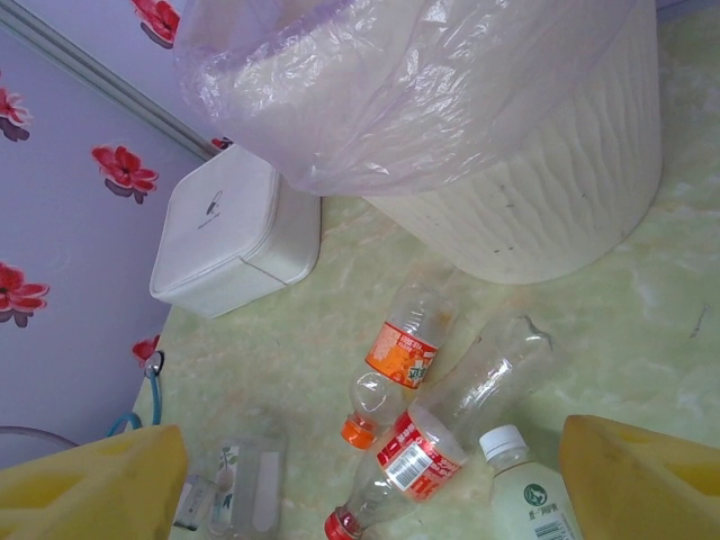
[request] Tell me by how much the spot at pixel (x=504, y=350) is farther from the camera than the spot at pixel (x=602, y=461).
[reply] approx. 249 millimetres
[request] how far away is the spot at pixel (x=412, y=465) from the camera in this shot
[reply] approx. 327 millimetres
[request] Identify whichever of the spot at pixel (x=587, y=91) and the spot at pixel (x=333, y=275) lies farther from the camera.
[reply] the spot at pixel (x=333, y=275)
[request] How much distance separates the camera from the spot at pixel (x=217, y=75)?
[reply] approx. 201 millimetres
